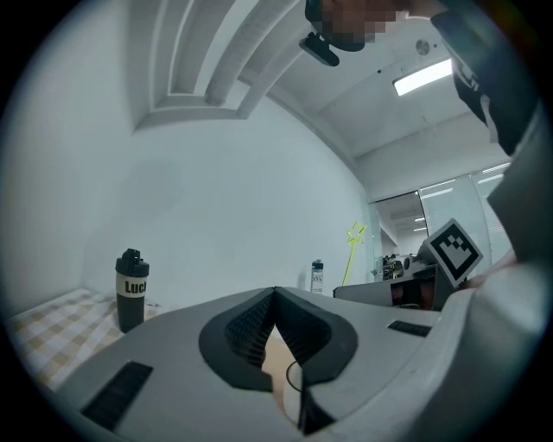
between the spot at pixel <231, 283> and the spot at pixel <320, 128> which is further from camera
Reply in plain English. That's the spot at pixel <320, 128>.
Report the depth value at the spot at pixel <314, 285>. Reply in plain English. It's roughly 713 millimetres from the lens.
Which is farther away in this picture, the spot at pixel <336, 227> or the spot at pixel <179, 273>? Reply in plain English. The spot at pixel <336, 227> is deeper.
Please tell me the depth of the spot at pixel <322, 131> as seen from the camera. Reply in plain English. Looks like 1845 millimetres.
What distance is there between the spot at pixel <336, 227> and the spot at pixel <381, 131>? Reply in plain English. Around 2538 millimetres.
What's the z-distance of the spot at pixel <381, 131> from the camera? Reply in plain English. Maybe 1906 millimetres.
